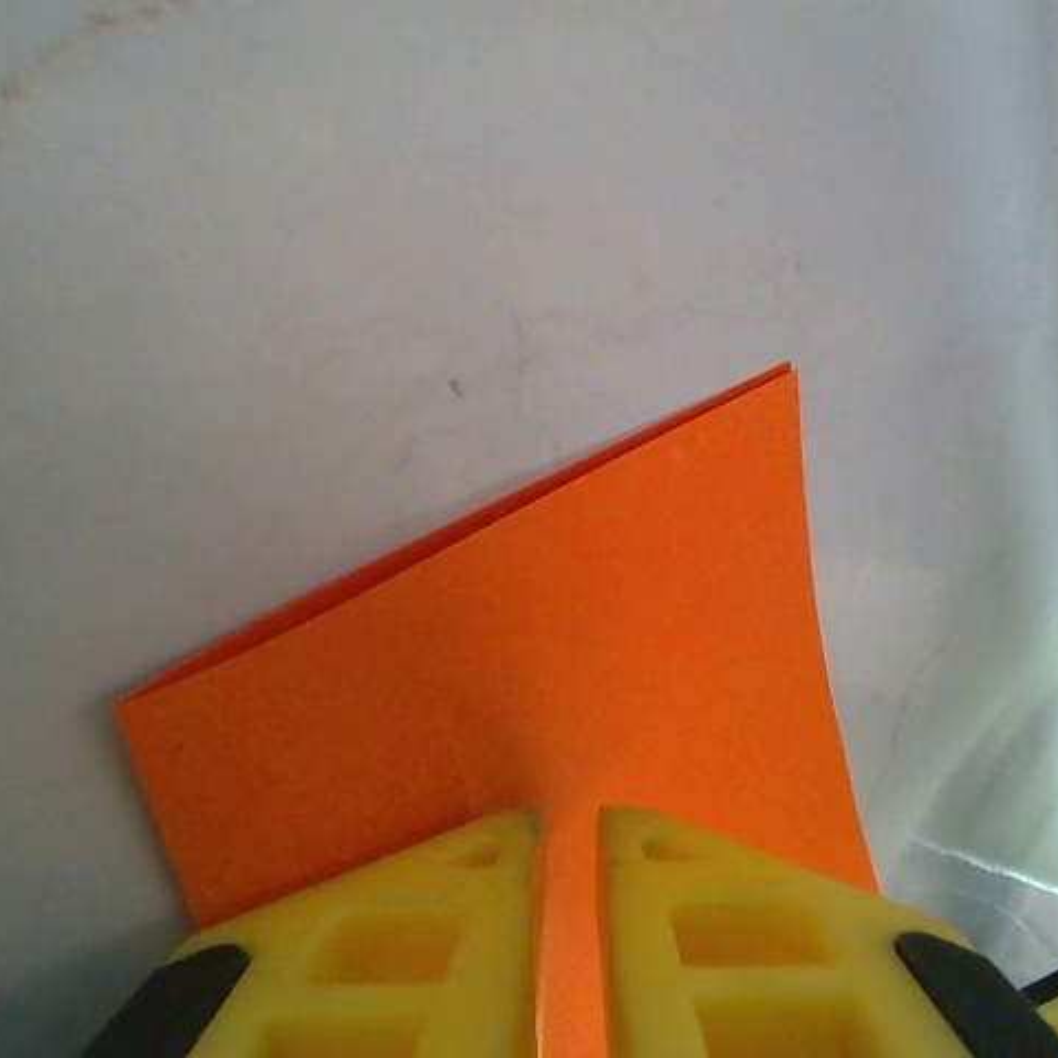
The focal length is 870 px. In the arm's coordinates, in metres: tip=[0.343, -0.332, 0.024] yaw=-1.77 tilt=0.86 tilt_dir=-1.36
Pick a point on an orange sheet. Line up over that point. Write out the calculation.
Orange sheet: pixel (600, 640)
Spot straight below the gripper: (533, 833)
Error right in the image ≈ 0.011 m
Error up in the image ≈ 0.021 m
Image right, in the arm's axes = (cos(yaw), sin(yaw)) = (cos(-1.77), sin(-1.77)) = (-0.198, -0.980)
Image up, in the arm's axes = (-sin(yaw), cos(yaw)) = (0.980, -0.198)
Move = error right × image right + error up × image up = 0.011 × (-0.198, -0.980) + 0.021 × (0.980, -0.198) = (0.018, -0.015) m
Goal = tip + move = (0.343, -0.332) + (0.018, -0.015) = (0.361, -0.347) m
Distance to move = √(0.018² + (-0.015)²) = 0.023 m
Lined up before moving (within 0.02 m)? 0.023 ≥ 0.02, so no
